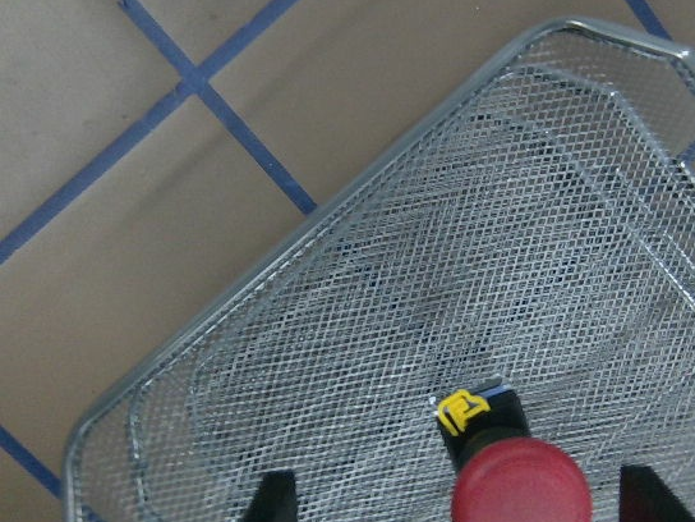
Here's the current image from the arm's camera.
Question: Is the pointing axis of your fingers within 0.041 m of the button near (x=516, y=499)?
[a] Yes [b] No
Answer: a

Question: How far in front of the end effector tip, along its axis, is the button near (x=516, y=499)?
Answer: 1.1 cm.

